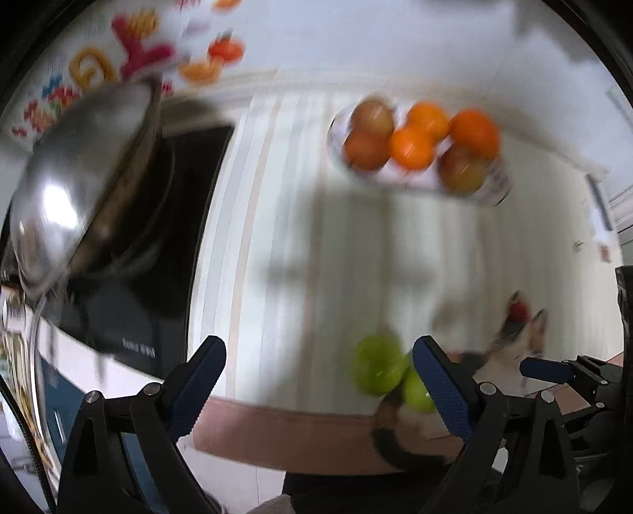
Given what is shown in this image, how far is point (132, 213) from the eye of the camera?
21.3cm

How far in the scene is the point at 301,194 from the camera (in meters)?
0.299

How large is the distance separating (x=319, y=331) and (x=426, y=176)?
0.246 metres

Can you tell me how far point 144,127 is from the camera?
173mm

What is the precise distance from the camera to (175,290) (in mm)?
273

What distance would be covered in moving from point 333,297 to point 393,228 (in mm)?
111

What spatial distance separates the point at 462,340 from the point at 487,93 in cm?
40.3

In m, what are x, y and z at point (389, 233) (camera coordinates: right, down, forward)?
(0.086, -0.042, 0.283)

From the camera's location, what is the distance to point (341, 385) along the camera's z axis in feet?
0.806

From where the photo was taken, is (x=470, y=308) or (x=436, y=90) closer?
(x=470, y=308)

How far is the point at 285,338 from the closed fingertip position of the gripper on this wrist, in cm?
14.1

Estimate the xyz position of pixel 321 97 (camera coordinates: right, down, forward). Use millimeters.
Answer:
(4, -287, 335)

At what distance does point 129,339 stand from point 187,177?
25.7 cm

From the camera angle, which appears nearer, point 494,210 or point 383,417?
point 383,417

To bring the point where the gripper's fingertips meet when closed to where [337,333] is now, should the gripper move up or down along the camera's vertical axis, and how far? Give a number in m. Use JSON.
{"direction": "down", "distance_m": 0.036}

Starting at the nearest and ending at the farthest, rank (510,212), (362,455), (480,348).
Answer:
(362,455)
(480,348)
(510,212)

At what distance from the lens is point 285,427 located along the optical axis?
236 millimetres

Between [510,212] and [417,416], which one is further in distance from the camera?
[510,212]

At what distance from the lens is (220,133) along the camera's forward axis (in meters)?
0.329

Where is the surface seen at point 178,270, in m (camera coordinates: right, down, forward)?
(-0.182, 0.003, 0.279)

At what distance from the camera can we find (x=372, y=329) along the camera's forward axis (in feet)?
0.847

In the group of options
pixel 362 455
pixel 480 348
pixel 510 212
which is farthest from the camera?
pixel 510 212

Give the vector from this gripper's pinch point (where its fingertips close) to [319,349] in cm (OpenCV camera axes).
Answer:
(0.2, 5.4, 12.5)

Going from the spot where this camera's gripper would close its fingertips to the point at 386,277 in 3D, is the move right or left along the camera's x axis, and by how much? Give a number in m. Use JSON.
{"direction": "right", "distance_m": 0.078}

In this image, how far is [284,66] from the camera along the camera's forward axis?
0.280 m

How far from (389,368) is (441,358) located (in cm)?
14.1

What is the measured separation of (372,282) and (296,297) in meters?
0.088
